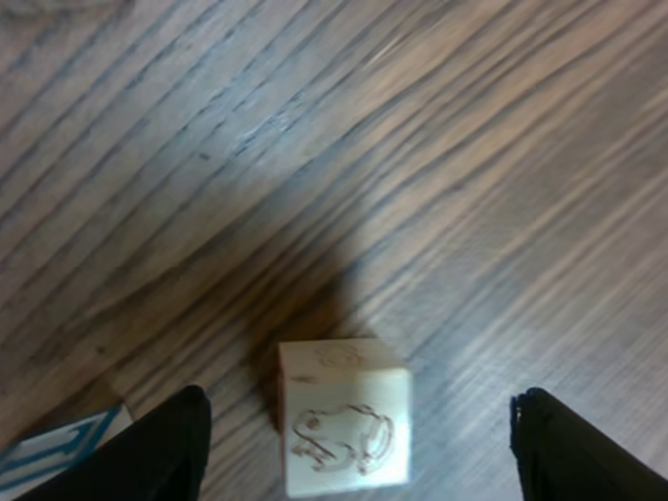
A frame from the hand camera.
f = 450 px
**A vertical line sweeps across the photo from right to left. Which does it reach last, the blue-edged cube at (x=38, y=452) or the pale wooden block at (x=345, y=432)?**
The blue-edged cube

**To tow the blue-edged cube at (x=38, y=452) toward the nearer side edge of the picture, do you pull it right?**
No

